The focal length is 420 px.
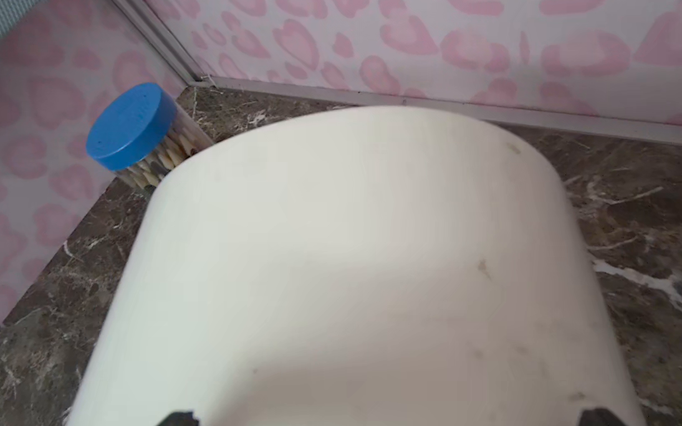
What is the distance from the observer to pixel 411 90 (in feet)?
1.671

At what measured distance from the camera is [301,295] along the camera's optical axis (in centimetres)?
11.1

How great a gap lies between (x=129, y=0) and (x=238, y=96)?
0.213 metres

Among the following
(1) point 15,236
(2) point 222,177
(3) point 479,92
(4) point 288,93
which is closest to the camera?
(2) point 222,177

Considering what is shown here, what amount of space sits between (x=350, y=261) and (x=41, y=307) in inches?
25.15

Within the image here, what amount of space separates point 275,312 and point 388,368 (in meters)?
0.032

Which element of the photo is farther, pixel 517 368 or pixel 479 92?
pixel 479 92

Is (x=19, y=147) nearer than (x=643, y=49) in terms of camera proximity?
No

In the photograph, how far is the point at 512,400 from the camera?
0.092m

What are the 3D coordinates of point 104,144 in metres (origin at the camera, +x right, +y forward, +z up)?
(-0.167, 0.317, 0.047)

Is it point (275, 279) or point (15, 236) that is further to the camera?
point (15, 236)

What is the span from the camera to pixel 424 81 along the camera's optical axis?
484 mm

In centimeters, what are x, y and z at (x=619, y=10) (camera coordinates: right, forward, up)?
(22.3, 30.8, 15.1)

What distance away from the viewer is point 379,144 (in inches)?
5.32

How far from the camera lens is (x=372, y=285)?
0.109 m

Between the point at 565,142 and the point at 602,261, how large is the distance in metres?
0.116

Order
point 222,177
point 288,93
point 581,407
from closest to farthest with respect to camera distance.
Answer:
point 581,407 → point 222,177 → point 288,93

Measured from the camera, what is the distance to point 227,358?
0.106 metres

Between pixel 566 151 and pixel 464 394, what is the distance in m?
0.349

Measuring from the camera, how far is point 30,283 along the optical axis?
0.686 metres

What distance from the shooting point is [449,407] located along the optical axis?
90mm

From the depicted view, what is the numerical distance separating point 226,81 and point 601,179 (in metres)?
0.566

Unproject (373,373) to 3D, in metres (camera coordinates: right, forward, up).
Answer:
(0.008, 0.095, -0.034)
